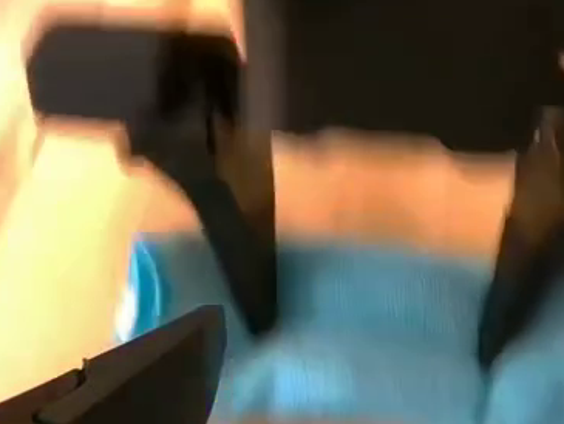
> How far away from the viewer does the towel located at x=447, y=342 sit? In centimetres, please.
17.3
> How far away from the viewer does the surface at x=383, y=319 sit? In centimetres, please.
17.9
> Length of the straight line joining the towel located at x=447, y=342 and the surface at x=215, y=311? In centimetres, please.
10.3
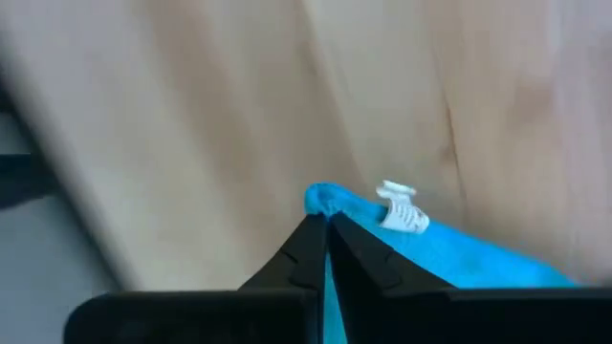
> How far away from the viewer does the white tag located at x=402, y=207 sit? In centimetres, please.
12.7
> How far away from the viewer does the surface at x=220, y=72 sit? In centimetres, please.
13.7
> Length of the straight line joining the white tag located at x=402, y=207 and the surface at x=338, y=209? In centimetres, please.
3.5
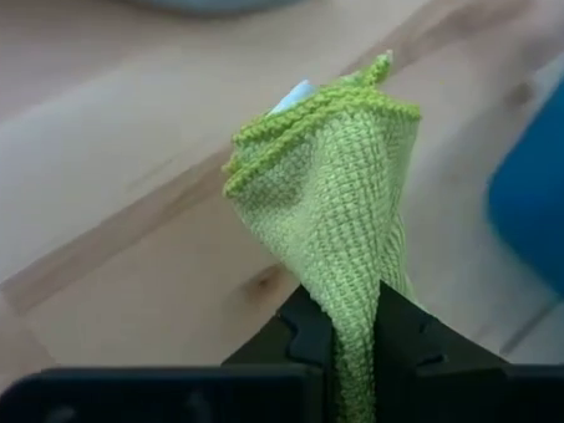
> How far away from the viewer does the lime towel located at x=336, y=198 sit? In centimetres, please.
8.7
> How far away from the viewer does the surface at x=417, y=212 sit? In centimetres, please.
15.4
> Length of the straight line joining the surface at x=436, y=264 and the lime towel located at x=336, y=198? In centimetres, please.
8.5
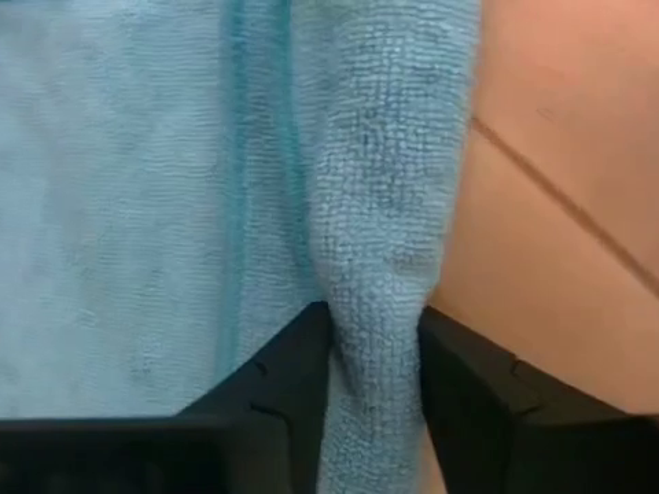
> How far away from the viewer does the surface at x=397, y=303 sit? In centimetres, please.
9.8
> How far away from the viewer does the surface at x=72, y=128 sit? In centimetres, please.
15.4
> Length of the straight line joining the surface at x=72, y=128 and the towel located at x=380, y=275? In centimetres, please.
12.3
